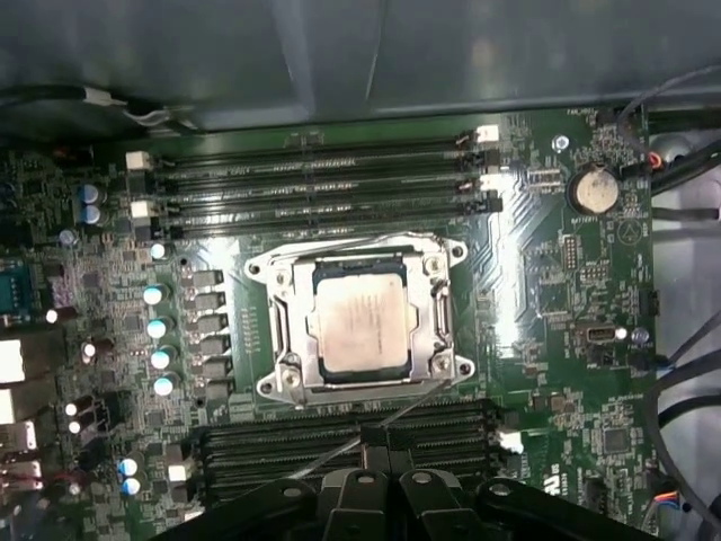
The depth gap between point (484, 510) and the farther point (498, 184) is 0.09 metres.
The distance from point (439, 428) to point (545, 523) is 0.12 metres.
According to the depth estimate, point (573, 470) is 0.22 metres from the camera.
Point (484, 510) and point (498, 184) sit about 0.13 metres from each other.
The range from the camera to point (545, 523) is 0.10 metres.
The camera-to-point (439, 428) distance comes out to 0.21 metres.
